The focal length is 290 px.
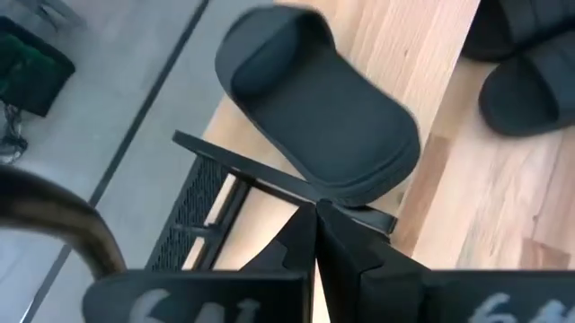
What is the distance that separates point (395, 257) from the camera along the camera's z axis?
2.55 inches

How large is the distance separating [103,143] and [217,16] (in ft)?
3.60

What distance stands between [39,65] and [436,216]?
269.6 cm

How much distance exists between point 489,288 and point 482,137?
1.242ft

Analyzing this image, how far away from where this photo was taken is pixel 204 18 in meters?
1.90

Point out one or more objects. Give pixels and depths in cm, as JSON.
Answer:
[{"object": "shelf", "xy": [422, 54], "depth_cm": 24.2}, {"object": "slides", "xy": [320, 121], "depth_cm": 20.6}]

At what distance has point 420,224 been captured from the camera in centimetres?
34.1

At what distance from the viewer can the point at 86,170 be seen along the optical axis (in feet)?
6.02

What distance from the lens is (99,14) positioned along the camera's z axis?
2.33 meters

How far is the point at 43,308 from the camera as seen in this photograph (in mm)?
1648

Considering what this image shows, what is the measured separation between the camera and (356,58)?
0.26m

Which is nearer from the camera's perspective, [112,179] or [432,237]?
[432,237]

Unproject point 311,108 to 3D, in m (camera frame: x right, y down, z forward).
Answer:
(0.016, -0.041, 0.213)

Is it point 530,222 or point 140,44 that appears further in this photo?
point 140,44

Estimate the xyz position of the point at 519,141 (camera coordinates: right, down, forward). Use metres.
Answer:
(0.266, -0.026, 0.333)

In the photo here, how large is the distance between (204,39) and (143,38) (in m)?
0.56

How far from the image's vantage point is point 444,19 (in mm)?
246

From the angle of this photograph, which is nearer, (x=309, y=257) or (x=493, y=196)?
(x=309, y=257)
